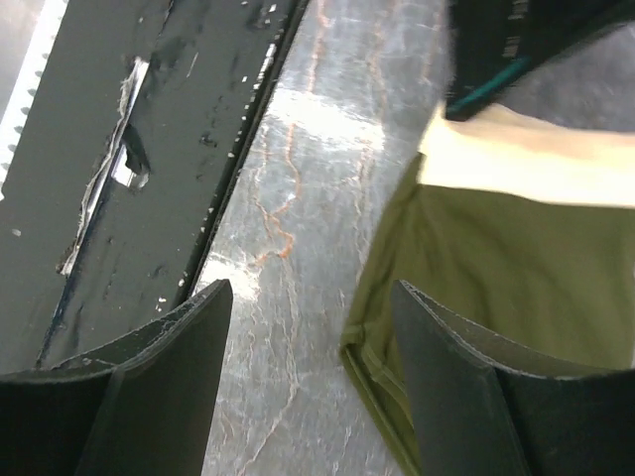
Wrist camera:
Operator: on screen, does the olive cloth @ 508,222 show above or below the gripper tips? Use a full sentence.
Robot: The olive cloth @ 508,222 appears above the gripper tips in the photo.
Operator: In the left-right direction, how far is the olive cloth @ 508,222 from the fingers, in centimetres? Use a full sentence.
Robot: I need to move sideways to line up with the olive cloth @ 508,222, and the move is 10.1 cm to the right.
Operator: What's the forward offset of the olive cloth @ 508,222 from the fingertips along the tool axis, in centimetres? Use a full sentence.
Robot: The along-axis distance from the fingertips to the olive cloth @ 508,222 works out to 5.2 cm.
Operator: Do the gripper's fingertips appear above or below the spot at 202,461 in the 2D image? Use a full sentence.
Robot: The gripper's fingertips appear above the spot at 202,461 in the 2D image.
